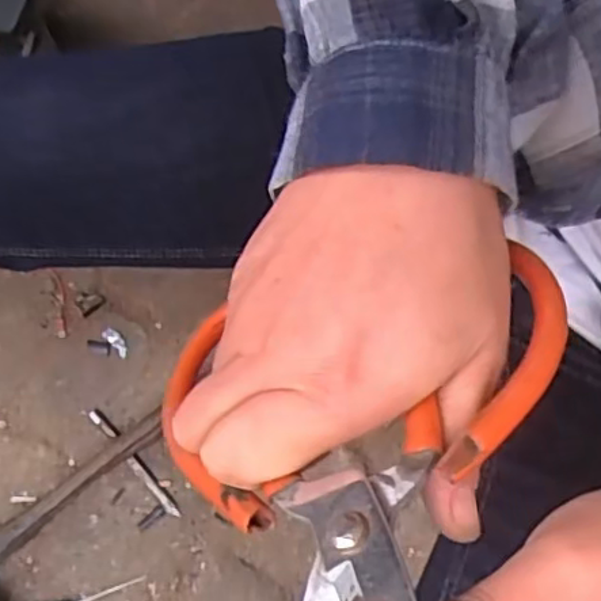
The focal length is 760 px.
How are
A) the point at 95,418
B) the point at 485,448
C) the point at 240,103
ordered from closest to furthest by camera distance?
the point at 485,448 < the point at 240,103 < the point at 95,418

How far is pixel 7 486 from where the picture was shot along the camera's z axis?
71.5 centimetres

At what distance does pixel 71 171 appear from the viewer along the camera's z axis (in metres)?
0.421

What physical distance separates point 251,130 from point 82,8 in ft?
1.529

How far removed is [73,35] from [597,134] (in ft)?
2.152

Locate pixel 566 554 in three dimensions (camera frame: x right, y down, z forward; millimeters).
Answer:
(69, 66, 200)

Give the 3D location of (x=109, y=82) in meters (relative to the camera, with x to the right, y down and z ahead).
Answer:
(-0.106, -0.121, 0.416)

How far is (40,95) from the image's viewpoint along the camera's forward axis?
40.7 cm

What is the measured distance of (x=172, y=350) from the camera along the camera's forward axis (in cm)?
75.4

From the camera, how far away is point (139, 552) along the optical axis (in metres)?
0.714

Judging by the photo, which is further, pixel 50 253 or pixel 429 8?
pixel 50 253

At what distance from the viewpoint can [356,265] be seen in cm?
22.3

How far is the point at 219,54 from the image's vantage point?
440mm

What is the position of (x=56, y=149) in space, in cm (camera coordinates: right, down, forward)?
(-13.4, -8.3, 41.3)

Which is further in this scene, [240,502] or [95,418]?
[95,418]

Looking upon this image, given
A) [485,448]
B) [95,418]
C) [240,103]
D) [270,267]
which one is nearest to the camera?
[485,448]

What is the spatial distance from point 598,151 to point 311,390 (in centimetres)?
14.4

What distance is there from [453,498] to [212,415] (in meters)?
0.075

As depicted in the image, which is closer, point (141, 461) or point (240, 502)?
point (240, 502)

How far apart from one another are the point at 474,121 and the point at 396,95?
2.4 centimetres

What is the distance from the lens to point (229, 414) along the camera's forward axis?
227 millimetres

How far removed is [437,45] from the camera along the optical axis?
22.3cm
